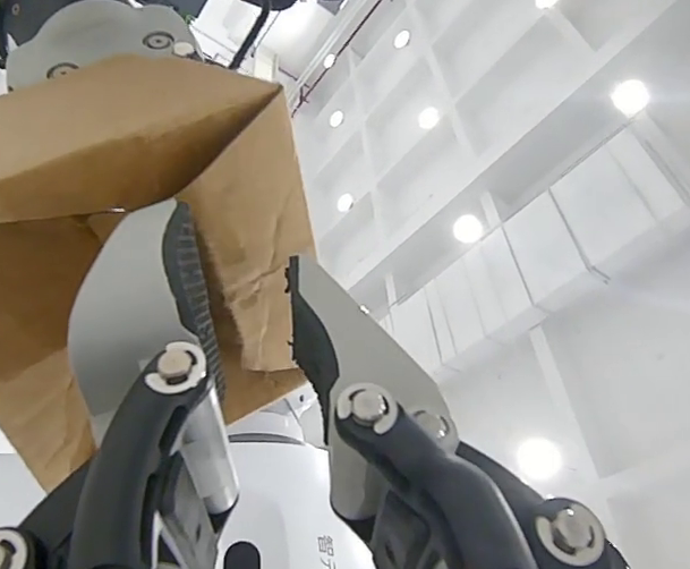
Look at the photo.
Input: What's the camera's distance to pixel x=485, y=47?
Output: 644.7 centimeters.
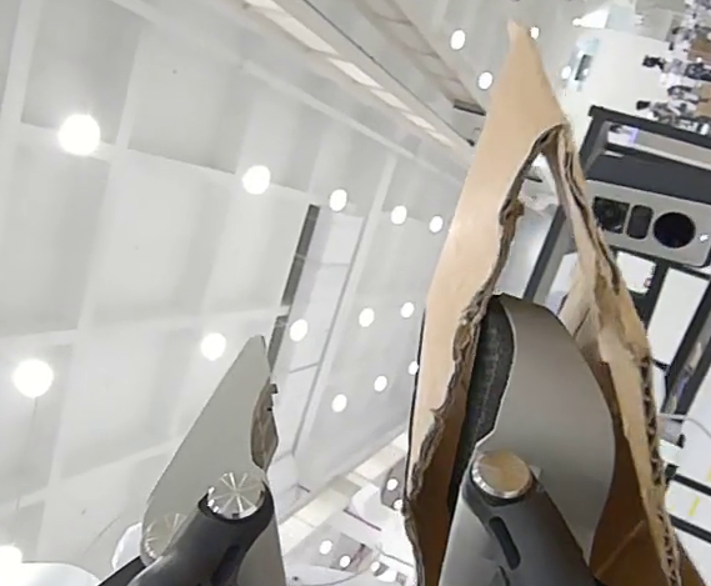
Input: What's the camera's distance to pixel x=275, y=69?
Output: 431.5 centimeters.
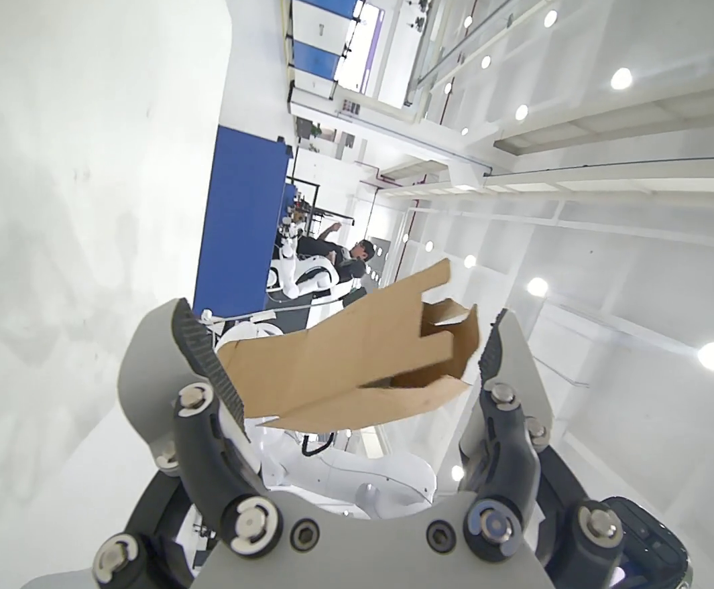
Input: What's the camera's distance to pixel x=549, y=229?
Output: 522.1 centimeters.
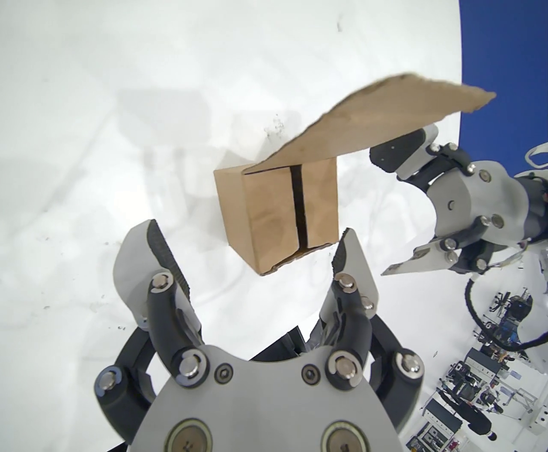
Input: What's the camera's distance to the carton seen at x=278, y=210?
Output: 15.2 centimeters.
